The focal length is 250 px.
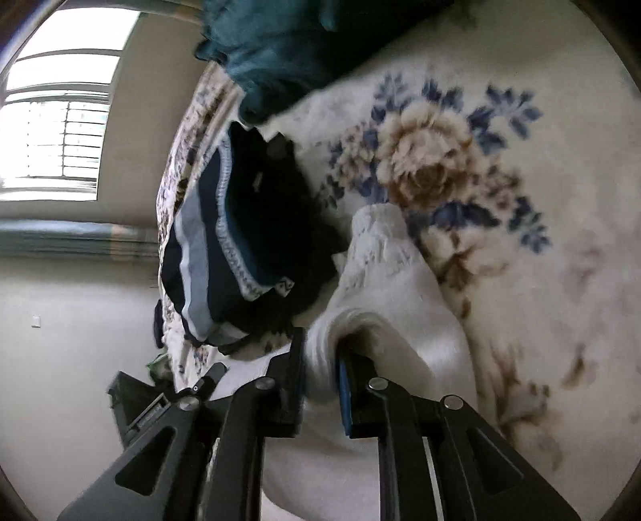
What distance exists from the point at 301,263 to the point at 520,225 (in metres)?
0.207

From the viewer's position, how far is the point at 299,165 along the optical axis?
0.308m

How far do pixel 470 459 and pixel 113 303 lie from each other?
7.367ft

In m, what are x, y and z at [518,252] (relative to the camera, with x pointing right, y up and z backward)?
(0.150, 0.017, -0.138)

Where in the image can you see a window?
(56, 120)

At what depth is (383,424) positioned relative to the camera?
6.4 cm

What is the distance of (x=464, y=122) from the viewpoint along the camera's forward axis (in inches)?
6.14

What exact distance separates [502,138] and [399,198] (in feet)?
0.381

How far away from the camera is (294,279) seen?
9.85 inches

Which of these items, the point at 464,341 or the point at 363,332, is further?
the point at 464,341

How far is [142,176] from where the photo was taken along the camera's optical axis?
3.630 feet

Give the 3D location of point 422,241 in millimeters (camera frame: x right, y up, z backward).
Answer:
(90, 29, -199)

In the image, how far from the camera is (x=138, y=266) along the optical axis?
1561 millimetres

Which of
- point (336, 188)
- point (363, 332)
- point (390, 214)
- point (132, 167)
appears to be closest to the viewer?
point (363, 332)

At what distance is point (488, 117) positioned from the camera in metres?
0.138

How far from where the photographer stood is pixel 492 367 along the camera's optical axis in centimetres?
14.7

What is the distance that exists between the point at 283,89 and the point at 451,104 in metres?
0.257

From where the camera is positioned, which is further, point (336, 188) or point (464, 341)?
point (336, 188)
